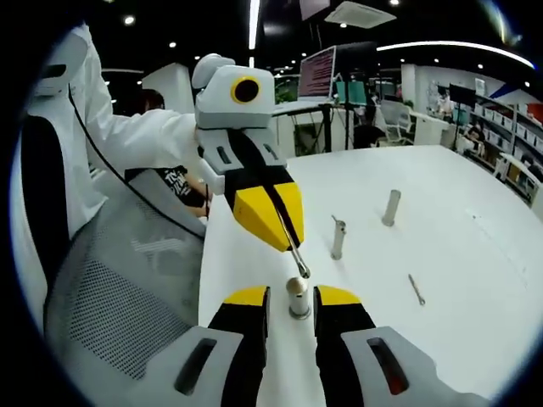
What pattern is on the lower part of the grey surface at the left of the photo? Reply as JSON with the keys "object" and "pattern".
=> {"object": "grey surface at the left", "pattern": "grid of small dark dots or holes"}
how far away is the upright metal pin at (297,297) from the camera in this shot
A rough figure will do.
=> 15 cm
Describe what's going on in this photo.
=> A fisheye view shows a gripper with yellow tips close to a metal post on a table, while another yellow and black gripper holds a thin metal piece above it. More small metal parts sit on the table. Behind it is an office-like room with a monitor, shelves and bright ceiling lights.
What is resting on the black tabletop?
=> The tabletop is white, not black, and it holds short metal posts and a thin metal piece lying flat.
